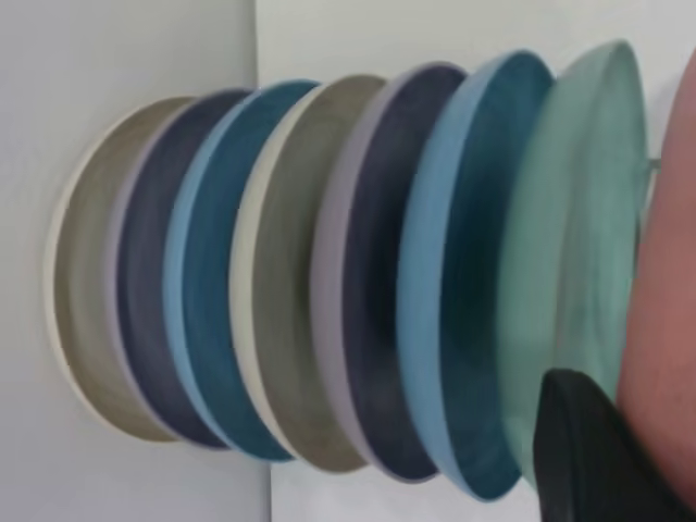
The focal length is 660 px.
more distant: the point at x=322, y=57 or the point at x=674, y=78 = point at x=322, y=57
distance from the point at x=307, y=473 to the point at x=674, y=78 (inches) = 15
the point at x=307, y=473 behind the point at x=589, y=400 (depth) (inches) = 16
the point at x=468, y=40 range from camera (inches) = 16
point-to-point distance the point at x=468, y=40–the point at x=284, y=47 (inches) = 5
